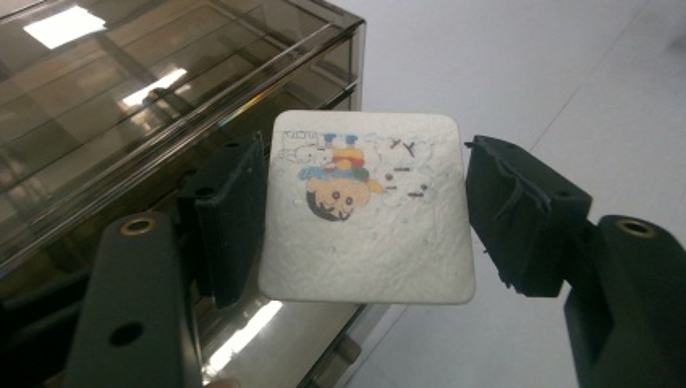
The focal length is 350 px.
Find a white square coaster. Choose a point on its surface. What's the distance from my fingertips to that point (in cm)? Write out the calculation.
Where the fingertips would meet: pixel (358, 179), depth ≈ 10.8 cm
White square coaster: pixel (368, 235), depth ≈ 8.7 cm
Ahead = object depth − fingertip depth = 8.7 − 10.8 = -2.1 cm
Right of the fingertips ≈ 0.1 cm
Down from the fingertips ≈ 1.5 cm
Total distance = √(ahead² + right² + down²) = √((-2.1)² + 0.1² + 1.5²) = 2.6 cm
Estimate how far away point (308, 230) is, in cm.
8.8
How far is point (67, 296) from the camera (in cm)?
6.4
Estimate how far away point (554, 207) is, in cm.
6.8
